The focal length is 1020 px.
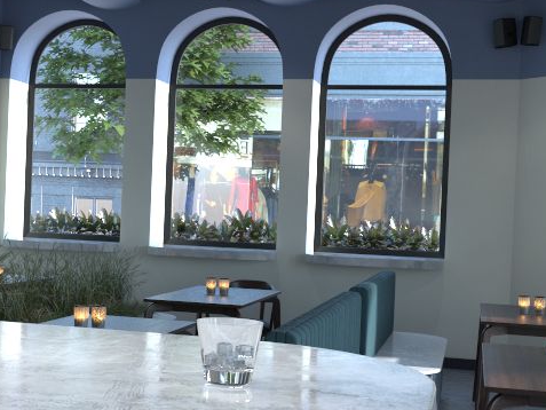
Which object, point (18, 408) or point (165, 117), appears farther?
point (165, 117)

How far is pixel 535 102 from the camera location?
369 inches

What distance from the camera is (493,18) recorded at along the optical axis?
31.4 ft

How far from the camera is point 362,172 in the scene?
33.7 ft

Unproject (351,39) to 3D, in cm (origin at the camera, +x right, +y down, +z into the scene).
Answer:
(78, -165, 1032)

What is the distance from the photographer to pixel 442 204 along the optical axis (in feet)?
33.2

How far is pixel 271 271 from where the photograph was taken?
9931 mm

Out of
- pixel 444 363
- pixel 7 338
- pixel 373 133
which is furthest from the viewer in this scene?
pixel 373 133

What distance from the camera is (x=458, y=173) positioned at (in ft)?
31.6

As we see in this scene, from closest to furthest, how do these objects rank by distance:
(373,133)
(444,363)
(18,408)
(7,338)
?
(18,408)
(7,338)
(444,363)
(373,133)

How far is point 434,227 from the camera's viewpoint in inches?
399

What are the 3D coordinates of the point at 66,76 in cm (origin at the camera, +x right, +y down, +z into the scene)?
(-224, -140, 1090)

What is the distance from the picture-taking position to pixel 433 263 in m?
9.43

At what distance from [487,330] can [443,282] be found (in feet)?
10.2

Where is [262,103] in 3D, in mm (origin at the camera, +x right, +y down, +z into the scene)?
(-112, -1039, 10487)

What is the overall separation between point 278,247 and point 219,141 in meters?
1.40

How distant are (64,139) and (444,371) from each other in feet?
15.3

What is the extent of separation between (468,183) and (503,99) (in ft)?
2.72

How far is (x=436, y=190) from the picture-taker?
10.1m

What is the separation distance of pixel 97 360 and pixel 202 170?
28.8ft

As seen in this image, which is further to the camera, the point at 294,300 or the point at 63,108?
the point at 63,108

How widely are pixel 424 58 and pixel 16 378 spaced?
8948 mm

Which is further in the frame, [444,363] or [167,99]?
[167,99]
